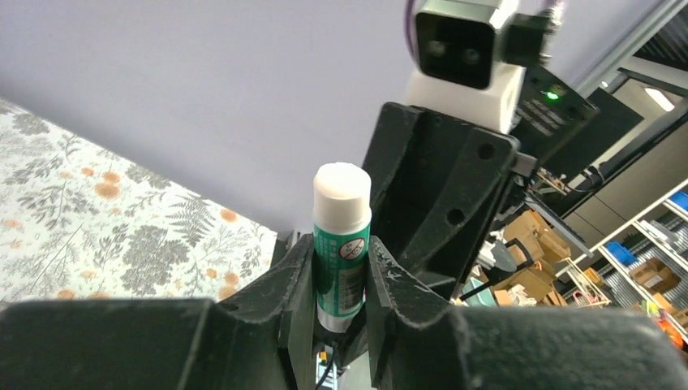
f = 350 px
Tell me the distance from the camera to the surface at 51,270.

49.6 cm

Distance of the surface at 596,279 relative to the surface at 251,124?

402.4 cm

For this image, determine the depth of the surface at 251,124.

74.7 cm

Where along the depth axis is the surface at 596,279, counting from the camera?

351.2 cm

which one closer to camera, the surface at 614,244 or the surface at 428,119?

the surface at 428,119

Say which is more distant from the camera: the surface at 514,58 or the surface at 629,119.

the surface at 629,119

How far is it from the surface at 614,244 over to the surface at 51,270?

434.4 cm

